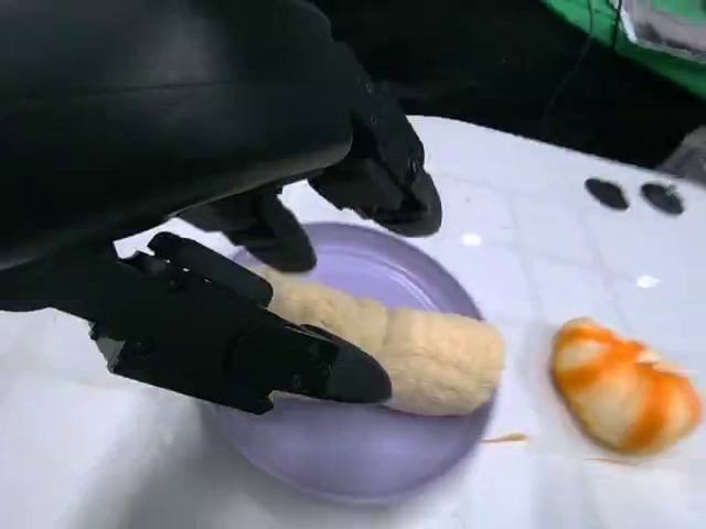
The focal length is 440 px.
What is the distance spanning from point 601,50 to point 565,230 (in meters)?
0.430

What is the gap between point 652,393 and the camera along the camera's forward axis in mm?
271

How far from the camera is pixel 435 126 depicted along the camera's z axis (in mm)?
505

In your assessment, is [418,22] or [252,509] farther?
[418,22]

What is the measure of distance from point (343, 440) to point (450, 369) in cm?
7.2

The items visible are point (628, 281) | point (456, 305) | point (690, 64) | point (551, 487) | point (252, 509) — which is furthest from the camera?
point (690, 64)

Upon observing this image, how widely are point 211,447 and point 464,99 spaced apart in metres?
0.693

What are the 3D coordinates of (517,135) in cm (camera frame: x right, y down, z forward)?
(28.5, -23.7, 77.6)

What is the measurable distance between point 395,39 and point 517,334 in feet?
1.831

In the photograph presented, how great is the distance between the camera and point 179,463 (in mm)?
220

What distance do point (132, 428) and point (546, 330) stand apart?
0.292 metres

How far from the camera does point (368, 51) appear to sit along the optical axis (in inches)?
28.00

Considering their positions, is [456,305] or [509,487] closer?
[509,487]

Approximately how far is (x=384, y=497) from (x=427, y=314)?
0.099 meters

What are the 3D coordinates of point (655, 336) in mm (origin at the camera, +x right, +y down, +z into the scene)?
(251, 60, 364)

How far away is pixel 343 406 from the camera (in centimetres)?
25.6

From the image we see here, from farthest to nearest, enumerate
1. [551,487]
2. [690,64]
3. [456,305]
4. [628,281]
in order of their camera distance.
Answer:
[690,64] > [628,281] > [456,305] > [551,487]

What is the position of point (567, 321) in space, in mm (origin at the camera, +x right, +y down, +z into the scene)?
(170, 45, 352)

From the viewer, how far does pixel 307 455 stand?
0.762 ft

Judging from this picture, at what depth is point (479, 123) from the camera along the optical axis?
769mm

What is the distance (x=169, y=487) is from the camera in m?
0.212

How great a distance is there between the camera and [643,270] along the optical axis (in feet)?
1.376
